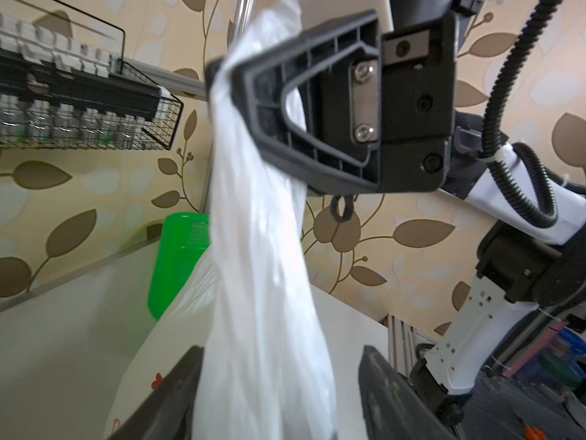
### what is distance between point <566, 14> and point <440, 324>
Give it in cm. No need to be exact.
approximately 73 cm

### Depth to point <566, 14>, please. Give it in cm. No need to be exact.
approximately 51 cm

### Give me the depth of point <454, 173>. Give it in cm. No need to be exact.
approximately 21 cm

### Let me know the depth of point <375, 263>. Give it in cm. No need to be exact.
approximately 77 cm

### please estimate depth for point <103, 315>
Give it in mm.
approximately 464 mm

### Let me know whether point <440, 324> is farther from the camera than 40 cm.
yes

